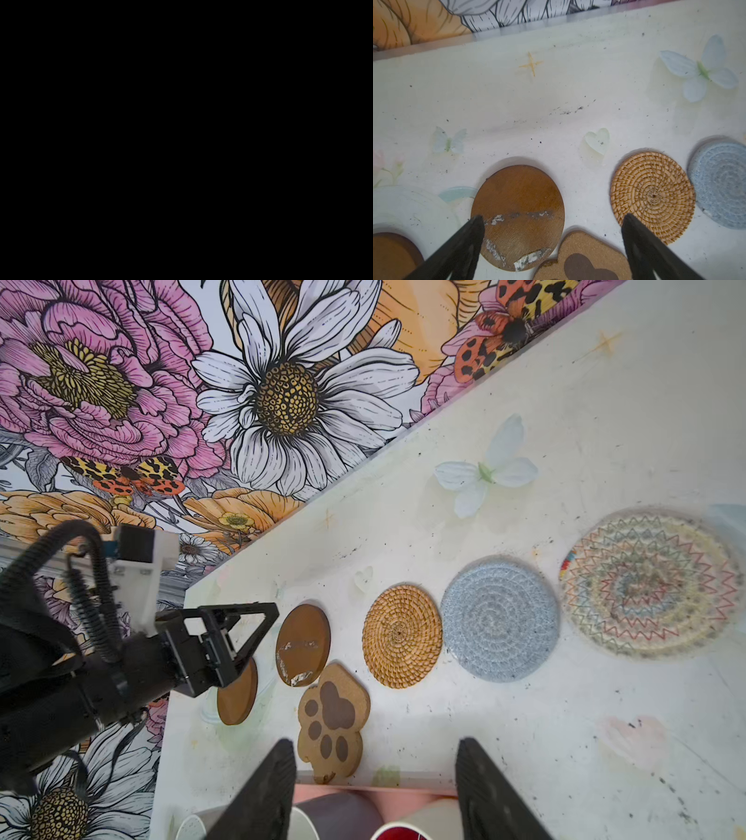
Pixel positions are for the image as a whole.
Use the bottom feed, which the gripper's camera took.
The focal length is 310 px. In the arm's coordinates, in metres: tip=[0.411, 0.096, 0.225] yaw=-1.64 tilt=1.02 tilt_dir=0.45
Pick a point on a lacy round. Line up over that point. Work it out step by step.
Lacy round: at (653, 582)
Spot straight below the gripper: (543, 722)
Offset right in the image: about 0.091 m
Offset up in the image: about 0.089 m
Image right, in the arm's axes = (cos(yaw), sin(yaw)) = (cos(-1.64), sin(-1.64)) = (-0.069, -0.998)
Image up, in the arm's axes = (-sin(yaw), cos(yaw)) = (0.998, -0.069)
Move = offset right * image right + offset up * image up = 0.091 * (-0.069, -0.998) + 0.089 * (0.998, -0.069) = (0.083, -0.097) m
Goal = tip + move = (0.411, 0.096) + (0.083, -0.097) = (0.494, -0.001) m
Distance to move = sqrt(0.083^2 + (-0.097)^2) = 0.128 m
Lined up before moving (within 0.02 m)? 0.128 >= 0.02, so no
